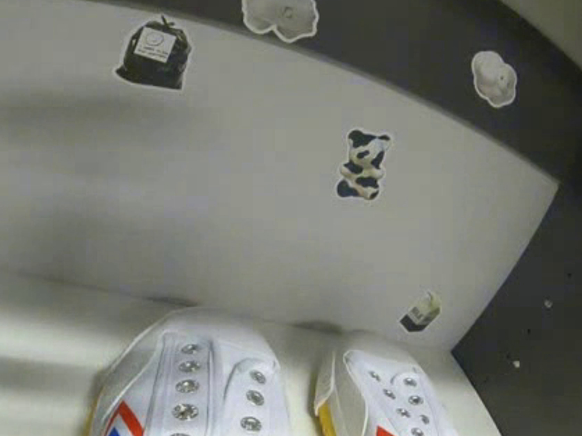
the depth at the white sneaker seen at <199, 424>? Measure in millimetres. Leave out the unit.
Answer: 136
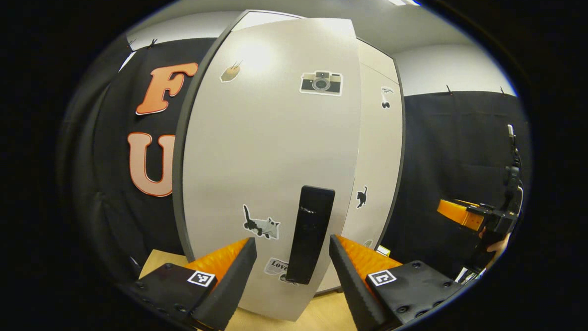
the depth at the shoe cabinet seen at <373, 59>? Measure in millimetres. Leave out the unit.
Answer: 324
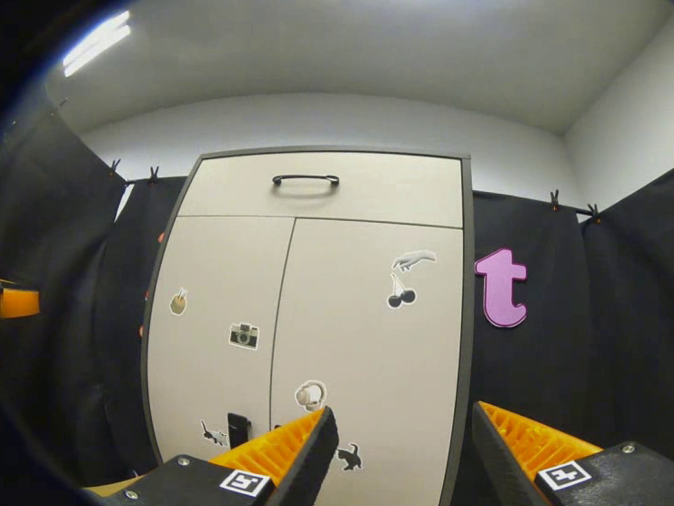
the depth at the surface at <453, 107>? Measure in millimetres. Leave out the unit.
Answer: 1815
